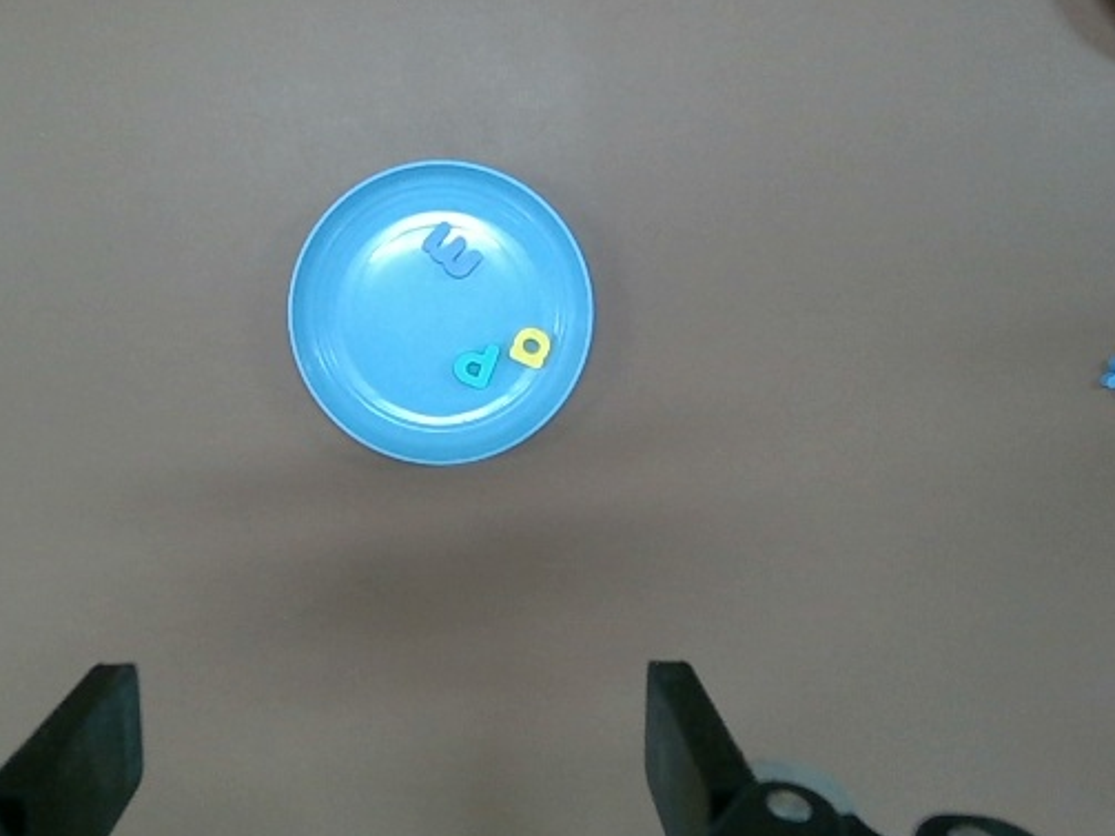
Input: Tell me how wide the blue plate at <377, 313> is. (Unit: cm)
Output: Close to 19.9 cm.
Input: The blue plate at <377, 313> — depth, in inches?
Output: It's about 22.7 in away.
